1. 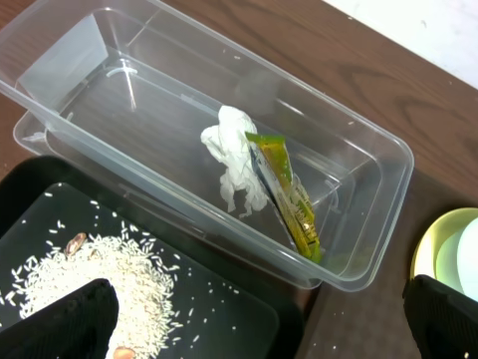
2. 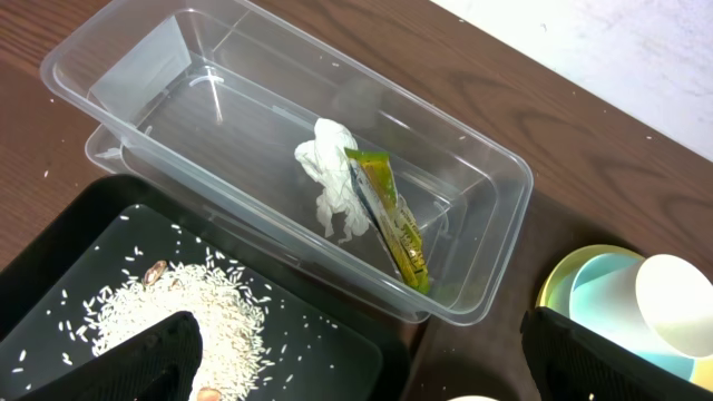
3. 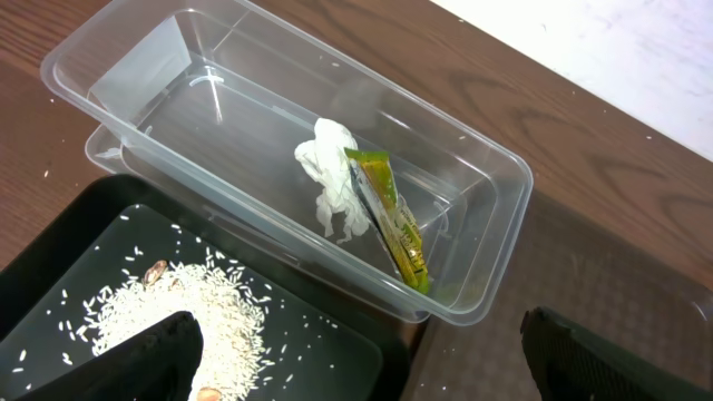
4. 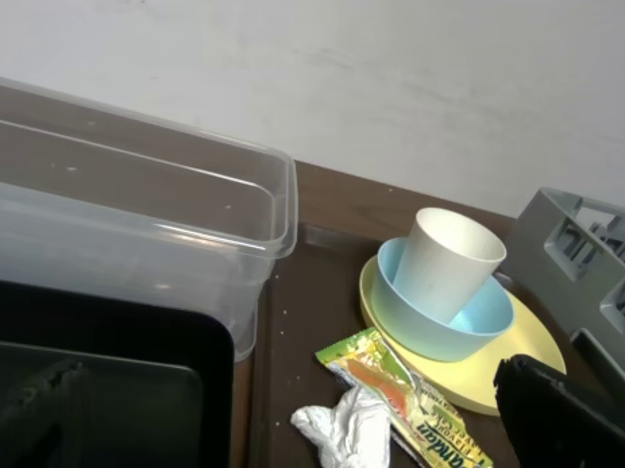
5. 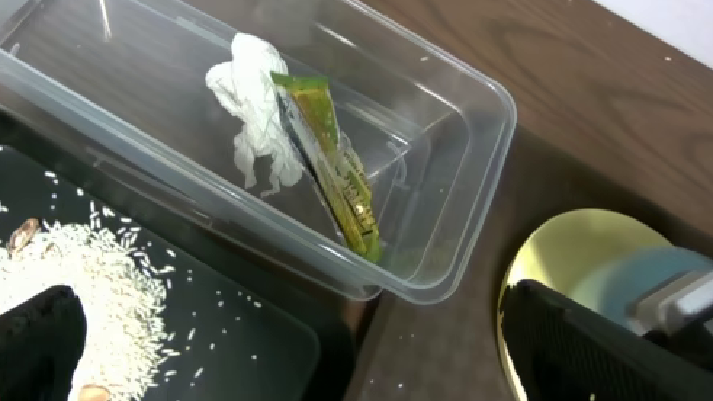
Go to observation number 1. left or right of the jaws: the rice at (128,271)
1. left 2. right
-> 1.
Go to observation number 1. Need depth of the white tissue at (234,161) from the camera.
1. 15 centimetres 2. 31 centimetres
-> 2.
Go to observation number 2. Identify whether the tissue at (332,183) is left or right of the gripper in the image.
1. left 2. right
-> 1.
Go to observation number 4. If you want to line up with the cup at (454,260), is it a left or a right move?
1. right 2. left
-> 1.
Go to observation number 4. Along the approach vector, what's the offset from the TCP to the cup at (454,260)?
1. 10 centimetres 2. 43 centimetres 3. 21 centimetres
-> 3.
